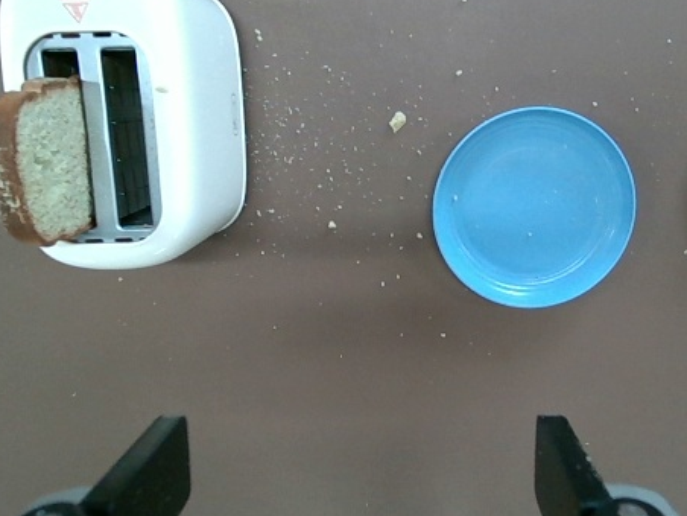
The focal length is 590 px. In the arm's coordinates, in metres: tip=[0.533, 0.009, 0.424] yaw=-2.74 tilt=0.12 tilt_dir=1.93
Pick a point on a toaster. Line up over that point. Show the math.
Toaster: at (148, 43)
Spot straight below the gripper: (393, 179)
Error right in the image ≈ -0.164 m
Error up in the image ≈ 0.126 m
Image right, in the arm's axes = (cos(yaw), sin(yaw)) = (cos(-2.74), sin(-2.74)) = (-0.920, -0.391)
Image up, in the arm's axes = (-sin(yaw), cos(yaw)) = (0.391, -0.920)
Move = error right × image right + error up × image up = -0.164 × (-0.920, -0.391) + 0.126 × (0.391, -0.920) = (0.200, -0.052) m
New position = tip + move = (0.533, 0.009) + (0.200, -0.052) = (0.733, -0.043) m
Distance to move = √(0.200² + (-0.052)²) = 0.207 m
Lined up already (within 0.02 m)? 0.207 ≥ 0.02, so no
